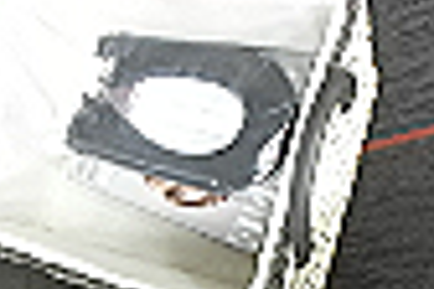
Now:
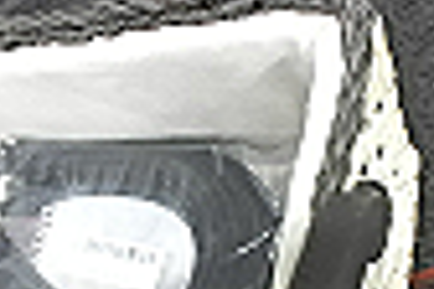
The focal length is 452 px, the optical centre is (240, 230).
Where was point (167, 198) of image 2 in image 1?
[230, 81]
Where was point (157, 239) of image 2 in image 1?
[219, 106]
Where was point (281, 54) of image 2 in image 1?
[314, 4]
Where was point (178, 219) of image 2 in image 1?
[234, 95]
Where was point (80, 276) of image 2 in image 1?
[165, 125]
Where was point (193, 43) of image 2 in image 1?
out of view
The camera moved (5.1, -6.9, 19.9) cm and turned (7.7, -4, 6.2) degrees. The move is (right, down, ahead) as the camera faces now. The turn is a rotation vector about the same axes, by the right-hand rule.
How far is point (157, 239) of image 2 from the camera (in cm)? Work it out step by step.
In image 1: (219, 106)
Lens distortion: small
Without the rotation = (219, 106) rotated by (-7.7, 4, -6.2) degrees = (241, 171)
Shift in x = 241 − 157 = 84 px
Pixels from centre = 241 − 240 = 1 px
Depth = (focal length × move right − pixels from centre × move ahead) / shift = (452 × 5.1 − 1 × 19.9) / 84 = (2305.2 − 19.9) / 84 = 2285.3 / 84 = 27.2 cm
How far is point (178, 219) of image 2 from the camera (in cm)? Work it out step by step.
In image 1: (234, 95)
Lens distortion: small
Without the rotation = (234, 95) rotated by (-7.7, 4, -6.2) degrees = (254, 159)
Shift in x = 254 − 178 = 76 px
Pixels from centre = 254 − 240 = 14 px
Depth = (focal length × move right − pixels from centre × move ahead) / shift = (452 × 5.1 − 14 × 19.9) / 76 = (2305.2 − 278.6) / 76 = 2026.6 / 76 = 26.7 cm
